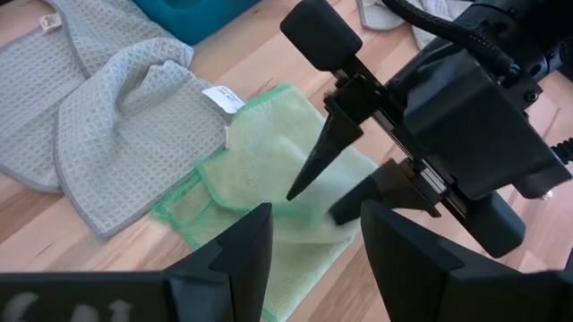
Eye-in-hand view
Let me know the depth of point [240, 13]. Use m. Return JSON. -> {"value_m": 0.394}
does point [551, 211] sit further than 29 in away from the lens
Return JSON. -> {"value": false}
